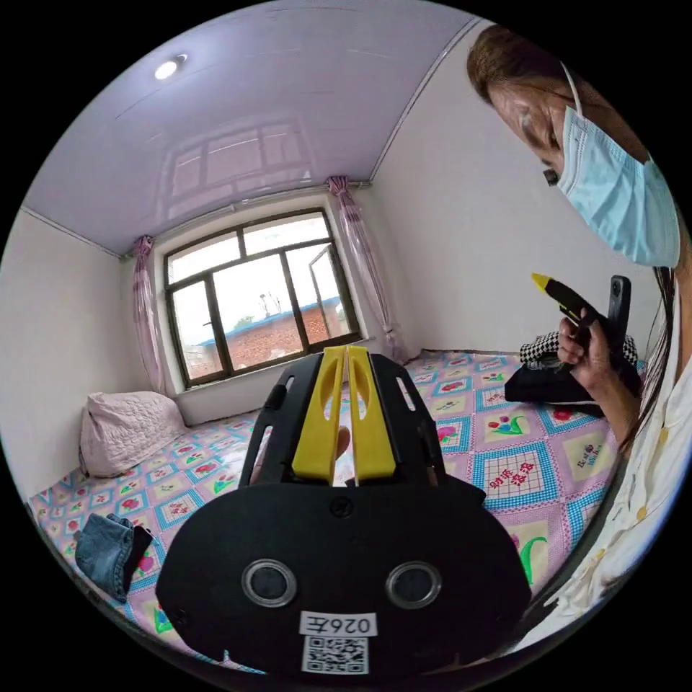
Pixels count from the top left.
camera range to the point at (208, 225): 164.4 cm
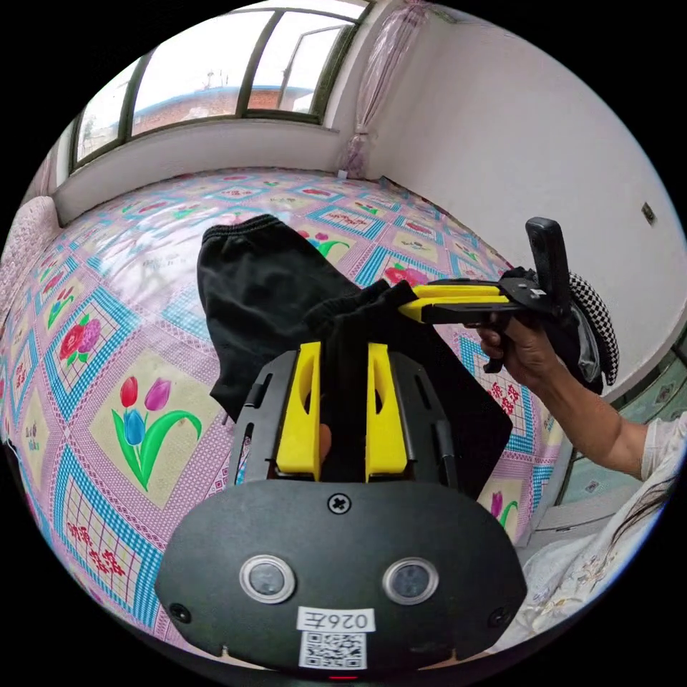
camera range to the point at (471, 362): 36.2 cm
